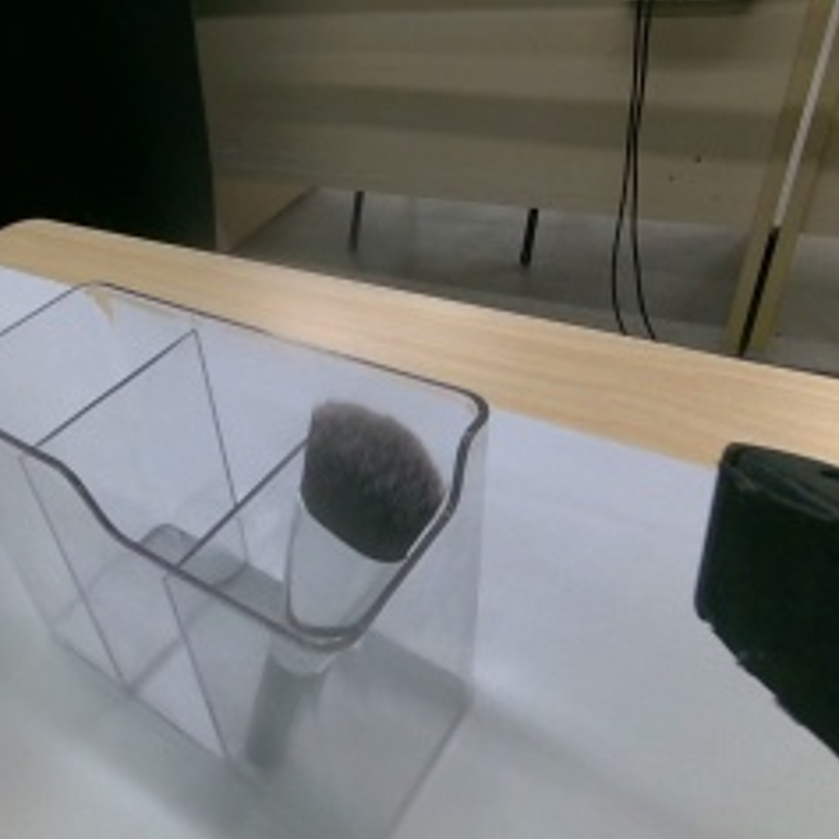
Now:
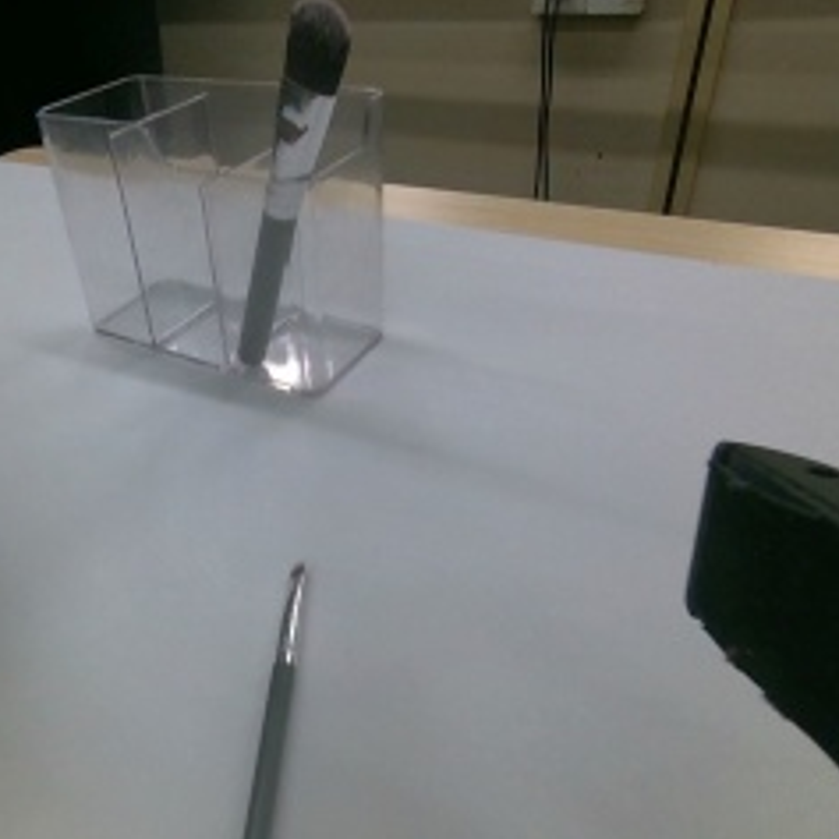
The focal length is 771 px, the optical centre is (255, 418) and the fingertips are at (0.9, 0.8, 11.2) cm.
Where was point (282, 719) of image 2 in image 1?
out of view
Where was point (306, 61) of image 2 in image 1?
[345, 510]
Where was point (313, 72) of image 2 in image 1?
[359, 527]
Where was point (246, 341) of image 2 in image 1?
[254, 748]
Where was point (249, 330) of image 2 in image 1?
[258, 742]
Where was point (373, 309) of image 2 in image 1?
[460, 650]
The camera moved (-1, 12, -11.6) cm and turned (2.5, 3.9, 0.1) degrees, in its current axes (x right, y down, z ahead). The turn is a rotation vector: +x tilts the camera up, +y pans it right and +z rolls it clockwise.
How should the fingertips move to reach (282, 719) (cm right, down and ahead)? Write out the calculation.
Match in image 1: out of view, so can't triangulate
Depth by eye ≈ 18.6 cm
Right of the camera = (x − centre x) × depth ÷ focal length = (282 − 255) × 18.6 ÷ 771 = 0.7 cm
Down from the camera = (y − centre y) × depth ÷ focal length = (719 − 418) × 18.6 ÷ 771 = 7.3 cm
Offset = (right, down, depth) − fingertips = (0.7, 7.3, 18.6) − (0.9, 0.8, 11.2) = (-0.2, 6.5, 7.4) cm
Would the fingertips close on that exact spot? no
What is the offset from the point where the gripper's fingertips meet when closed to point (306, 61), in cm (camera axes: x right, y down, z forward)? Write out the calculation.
Match in image 1: (345, 510)
Lens distortion: small
With the camera's turn undone = (345, 510) rotated by (-2.5, -3.9, -0.1) degrees = (293, 544)
Shift in y = 544 − 61 = 483 px
Pixels from centre = 544 − 418 = 126 px
Depth = (focal length × move down − pixels from centre × move ahead) ÷ shift = (771 × 12 − 126 × (-11.6)) ÷ 483 = (9252 − (-1461.6)) ÷ 483 = 10713.6 ÷ 483 = 22.2 cm
Right of the camera = (x − centre x) × depth ÷ focal length = (306 − 255) × 22.2 ÷ 771 = 1.5 cm
Down from the camera = (y − centre y) × depth ÷ focal length = (61 − 418) × 22.2 ÷ 771 = -10.3 cm
Offset = (right, down, depth) − fingertips = (1.5, -10.3, 22.2) − (0.9, 0.8, 11.2) = (0.6, -11.1, 11.0) cm
Would the fingertips close on that exact spot? no
